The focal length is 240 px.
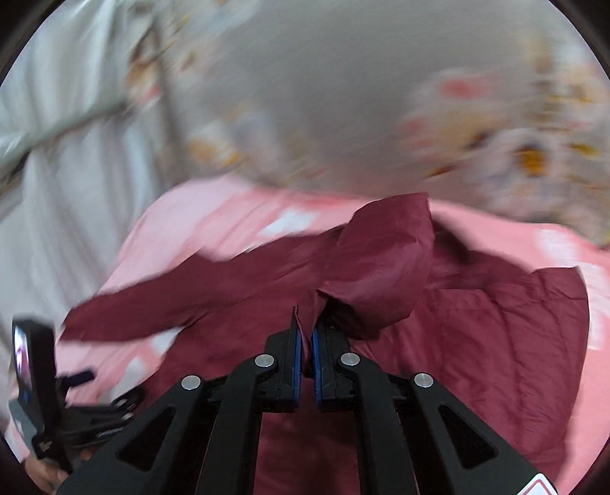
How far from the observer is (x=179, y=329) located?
0.303 meters

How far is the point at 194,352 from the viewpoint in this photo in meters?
0.263

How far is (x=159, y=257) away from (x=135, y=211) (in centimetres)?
25.1

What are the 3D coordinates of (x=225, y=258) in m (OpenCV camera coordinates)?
(-0.158, 0.006, 0.441)

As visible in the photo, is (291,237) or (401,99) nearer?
(401,99)

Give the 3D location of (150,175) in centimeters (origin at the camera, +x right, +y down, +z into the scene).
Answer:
(-46.2, -23.7, 56.1)

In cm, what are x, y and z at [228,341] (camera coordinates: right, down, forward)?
(-9.7, 10.9, 27.2)

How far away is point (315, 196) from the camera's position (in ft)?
1.749

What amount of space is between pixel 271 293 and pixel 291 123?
318 mm

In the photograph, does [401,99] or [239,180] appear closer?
[401,99]

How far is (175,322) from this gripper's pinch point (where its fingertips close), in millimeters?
270

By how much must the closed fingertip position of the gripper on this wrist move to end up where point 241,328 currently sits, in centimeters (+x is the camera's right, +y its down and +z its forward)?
(-8.5, 5.8, 15.8)

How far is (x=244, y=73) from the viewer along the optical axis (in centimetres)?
34.6

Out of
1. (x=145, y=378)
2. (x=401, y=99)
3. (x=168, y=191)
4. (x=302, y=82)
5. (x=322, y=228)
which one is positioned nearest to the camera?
(x=145, y=378)

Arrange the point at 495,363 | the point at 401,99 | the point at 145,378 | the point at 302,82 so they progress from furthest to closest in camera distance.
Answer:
1. the point at 302,82
2. the point at 401,99
3. the point at 145,378
4. the point at 495,363

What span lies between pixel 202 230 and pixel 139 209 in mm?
301

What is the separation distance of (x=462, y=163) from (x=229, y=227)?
1.589ft

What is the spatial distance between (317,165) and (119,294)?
0.518 meters

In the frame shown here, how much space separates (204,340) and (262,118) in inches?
16.58

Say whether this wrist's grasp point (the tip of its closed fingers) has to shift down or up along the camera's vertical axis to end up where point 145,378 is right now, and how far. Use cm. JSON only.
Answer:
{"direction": "down", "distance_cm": 13.4}

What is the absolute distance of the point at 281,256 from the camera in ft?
1.264

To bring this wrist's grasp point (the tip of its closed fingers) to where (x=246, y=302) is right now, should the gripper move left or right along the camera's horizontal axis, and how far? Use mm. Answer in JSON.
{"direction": "left", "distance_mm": 86}

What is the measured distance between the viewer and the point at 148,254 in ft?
1.504

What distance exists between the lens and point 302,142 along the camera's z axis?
432 millimetres

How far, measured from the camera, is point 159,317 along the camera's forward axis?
31.6cm

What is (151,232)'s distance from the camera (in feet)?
1.619

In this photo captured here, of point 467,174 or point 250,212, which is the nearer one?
point 467,174
